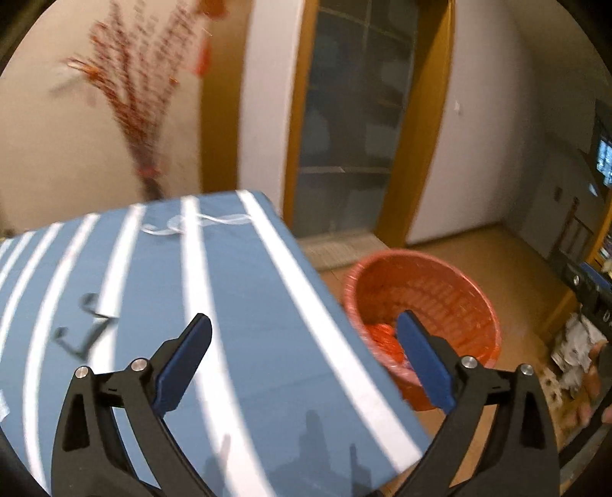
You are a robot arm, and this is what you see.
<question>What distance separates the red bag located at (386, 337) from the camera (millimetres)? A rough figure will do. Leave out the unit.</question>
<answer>427</answer>
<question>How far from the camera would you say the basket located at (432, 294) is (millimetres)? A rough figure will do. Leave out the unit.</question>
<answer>437</answer>
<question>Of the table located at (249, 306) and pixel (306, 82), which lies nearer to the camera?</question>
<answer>table located at (249, 306)</answer>
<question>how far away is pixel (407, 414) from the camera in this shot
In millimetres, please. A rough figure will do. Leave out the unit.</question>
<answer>174</answer>
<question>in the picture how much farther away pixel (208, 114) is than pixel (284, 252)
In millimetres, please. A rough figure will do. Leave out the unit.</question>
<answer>347</answer>
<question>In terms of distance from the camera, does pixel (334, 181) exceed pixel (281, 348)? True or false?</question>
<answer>true</answer>
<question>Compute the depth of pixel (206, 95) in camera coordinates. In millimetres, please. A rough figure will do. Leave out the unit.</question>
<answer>670</answer>
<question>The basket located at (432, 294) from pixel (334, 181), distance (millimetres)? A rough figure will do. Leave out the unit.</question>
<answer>1215</answer>
